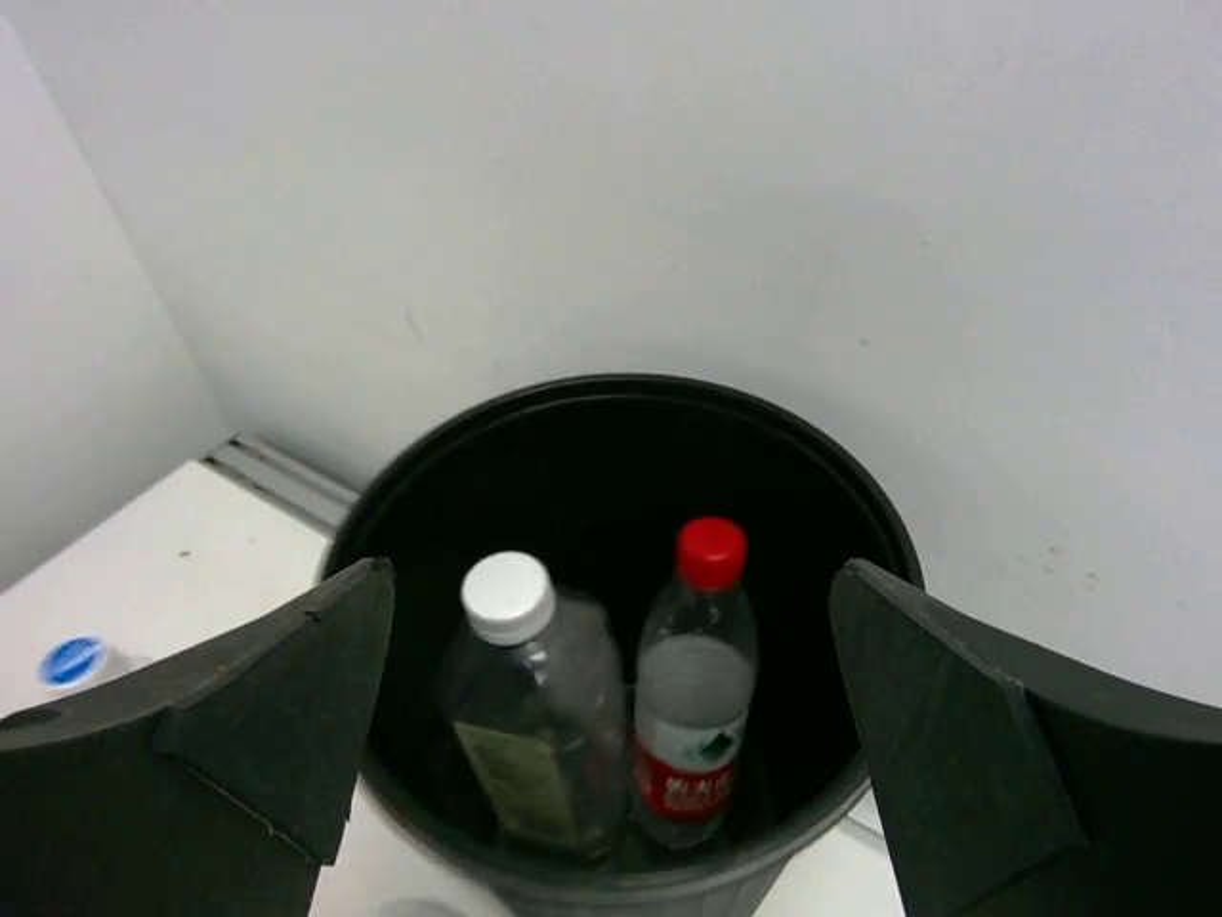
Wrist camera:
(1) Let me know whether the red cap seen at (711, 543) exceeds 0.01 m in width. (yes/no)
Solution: yes
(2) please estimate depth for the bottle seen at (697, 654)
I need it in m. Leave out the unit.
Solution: 0.307
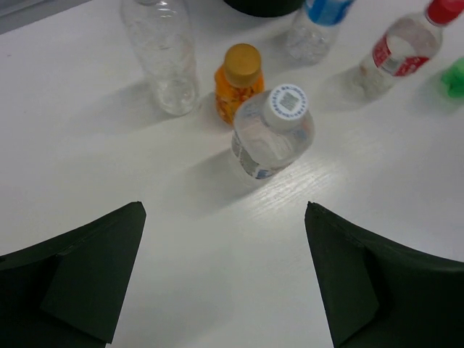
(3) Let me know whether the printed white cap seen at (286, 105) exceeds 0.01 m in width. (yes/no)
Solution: yes
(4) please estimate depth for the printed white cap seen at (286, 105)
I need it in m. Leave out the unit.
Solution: 0.205
